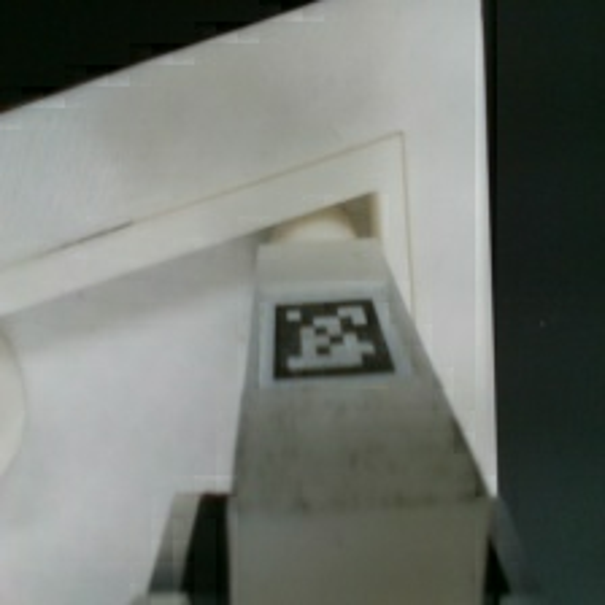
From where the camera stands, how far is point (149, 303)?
13.9 cm

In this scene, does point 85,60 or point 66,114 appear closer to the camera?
point 66,114

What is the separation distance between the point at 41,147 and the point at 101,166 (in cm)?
1.4

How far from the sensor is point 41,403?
0.470 feet

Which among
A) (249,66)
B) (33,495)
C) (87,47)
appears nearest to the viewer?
(249,66)

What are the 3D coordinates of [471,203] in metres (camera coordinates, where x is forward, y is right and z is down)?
(0.109, 0.042, -0.013)

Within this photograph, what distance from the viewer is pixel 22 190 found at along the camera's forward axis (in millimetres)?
105

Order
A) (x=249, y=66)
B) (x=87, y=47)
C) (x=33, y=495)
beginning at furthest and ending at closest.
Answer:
(x=33, y=495), (x=87, y=47), (x=249, y=66)

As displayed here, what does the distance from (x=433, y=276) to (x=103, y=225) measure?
8.5 centimetres

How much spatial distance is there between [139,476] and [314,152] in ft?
0.307

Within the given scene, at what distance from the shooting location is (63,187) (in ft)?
0.345

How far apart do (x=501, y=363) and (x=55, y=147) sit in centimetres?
14.0

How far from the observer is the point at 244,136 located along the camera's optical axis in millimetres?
105

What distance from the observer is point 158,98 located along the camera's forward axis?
10.2 centimetres

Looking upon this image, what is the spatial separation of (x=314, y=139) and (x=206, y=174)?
0.027 metres

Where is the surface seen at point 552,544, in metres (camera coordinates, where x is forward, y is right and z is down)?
(0.164, 0.094, 0.053)

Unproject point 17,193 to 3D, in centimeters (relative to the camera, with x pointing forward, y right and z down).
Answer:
(10.5, -7.1, -1.4)

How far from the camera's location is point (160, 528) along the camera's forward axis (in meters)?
0.154

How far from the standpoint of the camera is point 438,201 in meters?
0.109

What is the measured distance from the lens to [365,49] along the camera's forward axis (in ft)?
0.335

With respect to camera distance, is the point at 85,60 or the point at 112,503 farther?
the point at 112,503

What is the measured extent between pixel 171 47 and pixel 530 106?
0.110m

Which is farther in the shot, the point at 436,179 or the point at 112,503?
the point at 112,503
